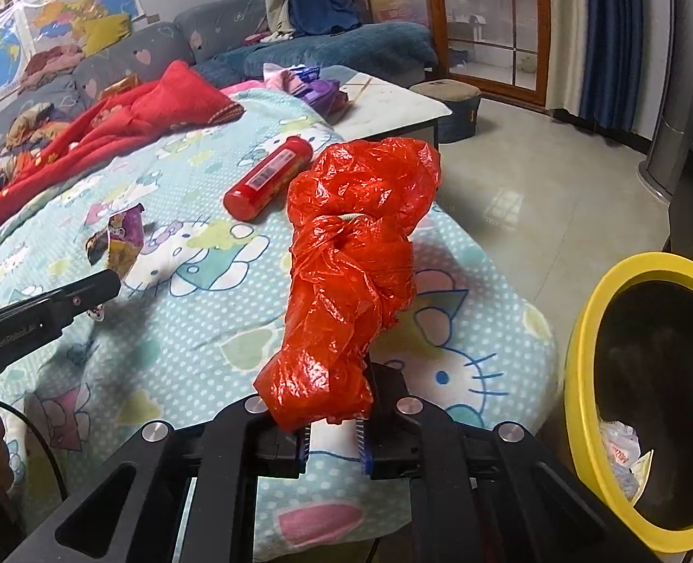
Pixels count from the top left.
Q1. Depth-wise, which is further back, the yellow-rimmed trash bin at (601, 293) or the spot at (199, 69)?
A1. the spot at (199, 69)

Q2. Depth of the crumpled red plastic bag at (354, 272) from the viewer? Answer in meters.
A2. approx. 0.105m

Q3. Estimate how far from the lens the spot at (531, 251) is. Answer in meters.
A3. approx. 0.929m

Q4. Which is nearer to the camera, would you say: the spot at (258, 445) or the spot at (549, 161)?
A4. the spot at (258, 445)

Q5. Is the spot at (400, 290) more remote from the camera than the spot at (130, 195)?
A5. no

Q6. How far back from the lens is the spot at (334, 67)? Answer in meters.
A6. approx. 1.093m

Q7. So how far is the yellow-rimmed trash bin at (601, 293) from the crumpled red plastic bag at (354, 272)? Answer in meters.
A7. approx. 0.230m

